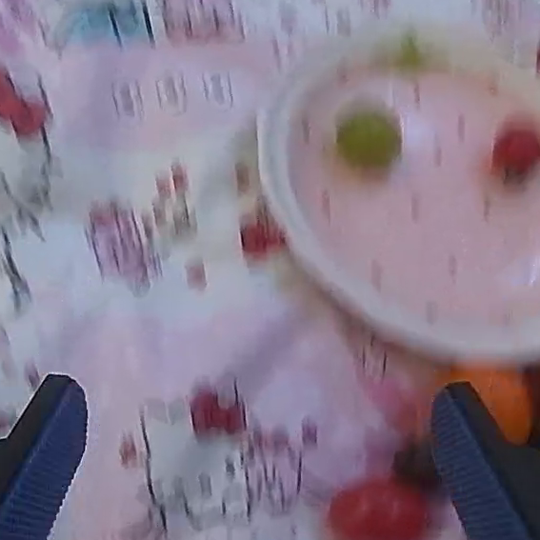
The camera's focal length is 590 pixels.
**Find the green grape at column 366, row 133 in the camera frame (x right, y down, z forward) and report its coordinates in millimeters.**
52, -48, 271

